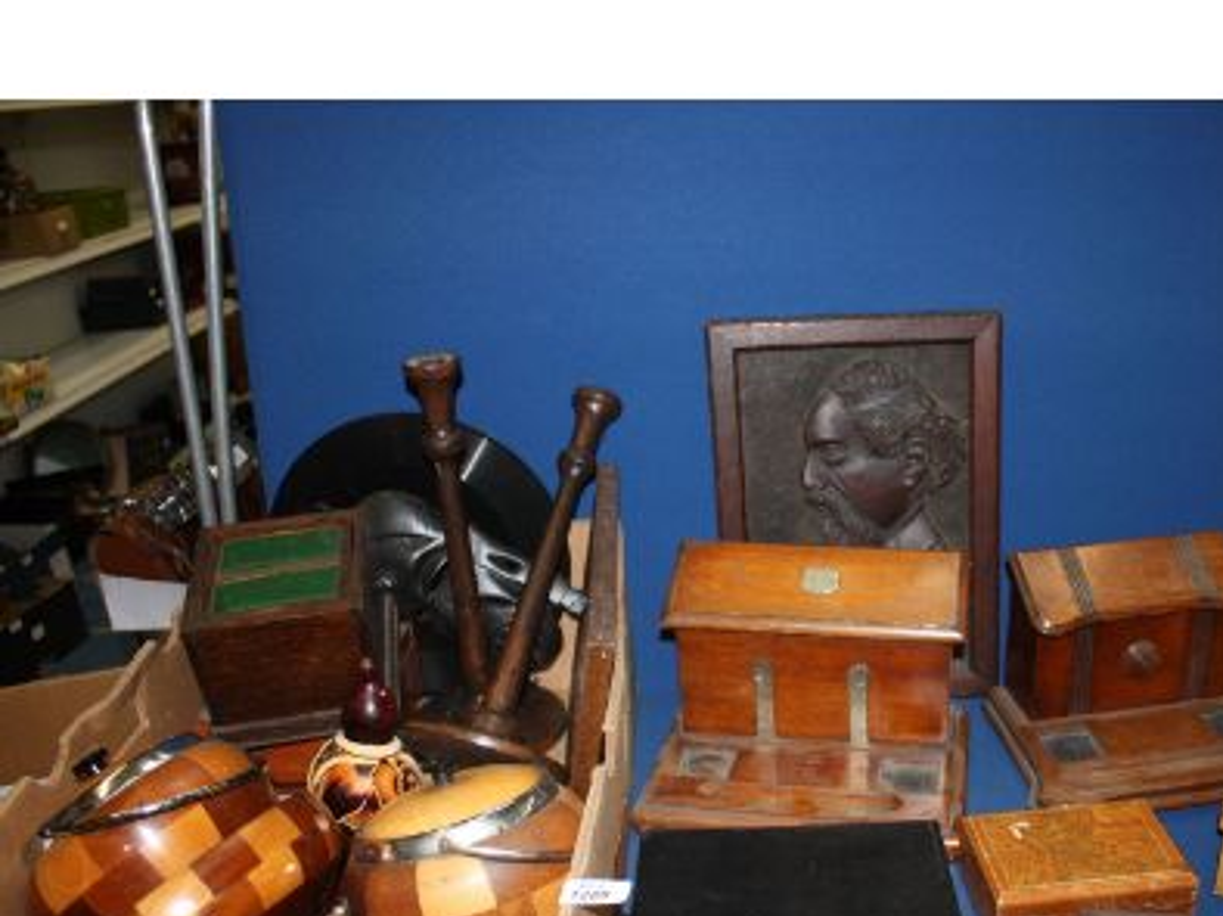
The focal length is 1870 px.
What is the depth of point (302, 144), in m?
1.767
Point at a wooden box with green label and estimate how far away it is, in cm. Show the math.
Position in the image: (277, 622)
Opposite edges: (259, 743), (290, 520)
Apparent size = √((290 − 259)² + (743 − 520)²) = 225 px
Physical size ≈ 19.8 cm
Distance from the camera = focal length × physical size / apparent size = 1870 × 19.8 / 225 = 164.6 cm
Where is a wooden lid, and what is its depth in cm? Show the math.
Position in the image: (821, 591)
Opposite edges: (672, 585), (966, 594)
Apparent size = √((966 − 672)² + (594 − 585)²) = 294 px
Physical size ≈ 27.3 cm
Distance from the camera = focal length × physical size / apparent size = 1870 × 27.3 / 294 = 173.6 cm
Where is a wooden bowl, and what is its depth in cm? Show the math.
Position in the image: (187, 858)
Opposite edges: (32, 858), (339, 858)
Apparent size = 339 − 32 = 307 px
Physical size ≈ 23.1 cm
Distance from the camera = focal length × physical size / apparent size = 1870 × 23.1 / 307 = 140.7 cm
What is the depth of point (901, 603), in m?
1.709
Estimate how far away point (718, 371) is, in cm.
182.7
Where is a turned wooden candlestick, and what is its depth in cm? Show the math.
Position in the image: (507, 684)
Opposite edges: (457, 358), (510, 759)
Apparent size = √((510 − 457)² + (759 − 358)²) = 404 px
Physical size ≈ 35.5 cm
Distance from the camera = focal length × physical size / apparent size = 1870 × 35.5 / 404 = 164.3 cm
